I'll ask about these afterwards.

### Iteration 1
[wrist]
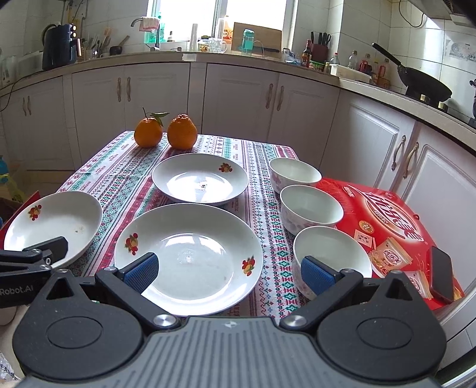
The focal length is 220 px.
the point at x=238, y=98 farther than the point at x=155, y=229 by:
31.2 inches.

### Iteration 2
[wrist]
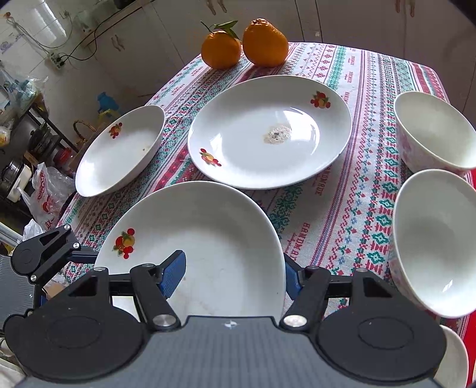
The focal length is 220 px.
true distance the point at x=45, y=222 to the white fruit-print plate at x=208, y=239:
52.1 inches.
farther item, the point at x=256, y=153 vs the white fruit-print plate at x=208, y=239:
The point at x=256, y=153.
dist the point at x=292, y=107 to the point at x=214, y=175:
5.7 inches.
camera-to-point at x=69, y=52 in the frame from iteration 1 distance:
33.4 inches.
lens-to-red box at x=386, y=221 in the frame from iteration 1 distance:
17.1 inches.
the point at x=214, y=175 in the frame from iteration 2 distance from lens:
8.2 inches.
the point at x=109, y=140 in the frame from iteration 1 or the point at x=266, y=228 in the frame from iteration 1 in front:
The point at x=266, y=228 in the frame from iteration 1.
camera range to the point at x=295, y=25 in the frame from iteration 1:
46.6 inches.
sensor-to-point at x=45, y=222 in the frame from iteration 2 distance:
37.6 inches.
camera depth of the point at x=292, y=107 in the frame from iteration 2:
10.1 inches.
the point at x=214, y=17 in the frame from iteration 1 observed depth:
47.5 inches.
